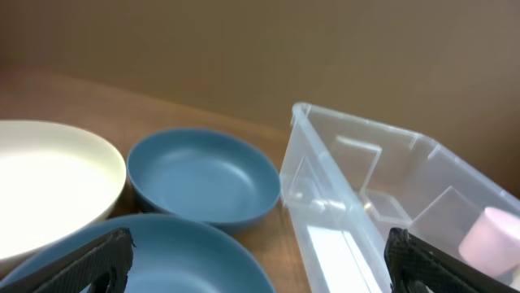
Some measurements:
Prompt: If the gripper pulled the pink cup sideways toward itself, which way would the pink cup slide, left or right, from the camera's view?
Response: left

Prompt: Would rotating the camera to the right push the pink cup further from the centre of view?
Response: no

